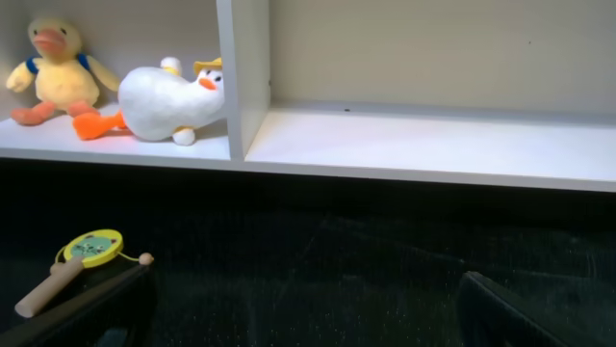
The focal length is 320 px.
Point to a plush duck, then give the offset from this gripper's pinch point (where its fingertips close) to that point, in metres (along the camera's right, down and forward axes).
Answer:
(53, 71), offset (-0.306, -0.157, 0.279)

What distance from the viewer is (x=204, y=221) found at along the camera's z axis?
37.1cm

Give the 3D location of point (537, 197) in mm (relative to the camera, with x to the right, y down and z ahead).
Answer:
(316, 28, 428)

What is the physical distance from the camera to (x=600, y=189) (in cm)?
29.9

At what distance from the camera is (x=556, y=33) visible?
0.41 meters

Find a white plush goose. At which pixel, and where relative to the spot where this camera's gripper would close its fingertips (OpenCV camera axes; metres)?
[168,100], offset (-0.137, -0.106, 0.212)

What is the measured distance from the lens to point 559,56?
42.6 cm

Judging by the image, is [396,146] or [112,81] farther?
[112,81]

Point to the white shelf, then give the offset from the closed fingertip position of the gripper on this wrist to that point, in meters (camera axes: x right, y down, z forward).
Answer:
(433, 145), offset (0.144, -0.066, 0.256)

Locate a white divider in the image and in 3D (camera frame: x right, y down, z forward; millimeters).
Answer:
(242, 77), at (-59, -91, 291)

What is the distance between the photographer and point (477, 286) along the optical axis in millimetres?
87

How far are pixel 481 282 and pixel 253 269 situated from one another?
251 mm

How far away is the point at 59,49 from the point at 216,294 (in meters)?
0.35

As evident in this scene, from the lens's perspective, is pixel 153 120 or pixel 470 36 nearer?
pixel 153 120

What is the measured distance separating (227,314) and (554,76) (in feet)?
1.70

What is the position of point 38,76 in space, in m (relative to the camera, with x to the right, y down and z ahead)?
(-0.325, -0.121, 0.380)

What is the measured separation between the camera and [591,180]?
0.30 meters

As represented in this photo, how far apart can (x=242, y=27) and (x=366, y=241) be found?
0.813 feet

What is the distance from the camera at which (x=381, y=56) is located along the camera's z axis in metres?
0.44

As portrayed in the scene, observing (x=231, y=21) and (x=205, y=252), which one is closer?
(x=231, y=21)

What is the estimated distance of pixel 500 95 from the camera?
455mm

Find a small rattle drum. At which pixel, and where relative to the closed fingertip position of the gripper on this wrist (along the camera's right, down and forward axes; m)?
(82, 254), offset (-0.212, 0.044, 0.196)
